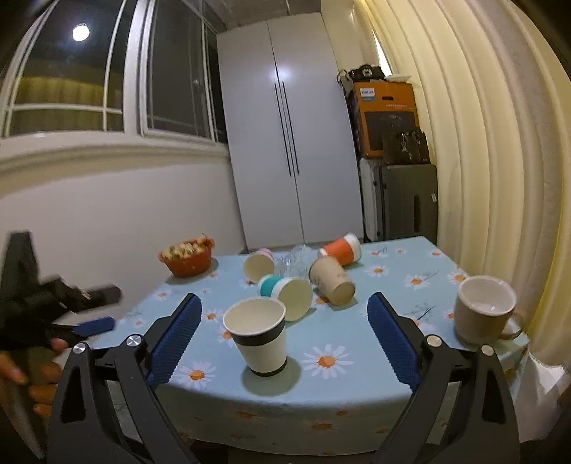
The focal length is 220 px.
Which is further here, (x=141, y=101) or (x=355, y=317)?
(x=141, y=101)

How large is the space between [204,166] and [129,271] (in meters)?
0.91

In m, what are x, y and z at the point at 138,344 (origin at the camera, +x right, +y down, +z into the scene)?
(-0.056, 0.041, 0.063)

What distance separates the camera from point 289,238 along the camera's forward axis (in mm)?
1837

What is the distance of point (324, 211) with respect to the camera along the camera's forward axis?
1.72 metres

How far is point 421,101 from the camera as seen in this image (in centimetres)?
100.4

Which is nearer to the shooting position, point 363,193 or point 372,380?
point 372,380

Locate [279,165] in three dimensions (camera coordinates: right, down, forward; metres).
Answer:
(-0.024, -0.569, 1.669)

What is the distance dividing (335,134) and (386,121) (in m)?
0.44

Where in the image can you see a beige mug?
(484, 311)

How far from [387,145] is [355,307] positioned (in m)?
1.16

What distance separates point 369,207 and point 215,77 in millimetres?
1726

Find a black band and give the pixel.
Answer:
[259,339]

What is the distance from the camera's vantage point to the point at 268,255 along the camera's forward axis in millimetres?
508

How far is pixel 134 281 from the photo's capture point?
725mm

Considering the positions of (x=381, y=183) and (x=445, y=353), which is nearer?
(x=445, y=353)

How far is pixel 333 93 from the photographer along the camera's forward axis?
1420 mm

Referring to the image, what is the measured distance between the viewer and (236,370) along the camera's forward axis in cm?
26.1

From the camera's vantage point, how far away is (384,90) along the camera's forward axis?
109.9cm
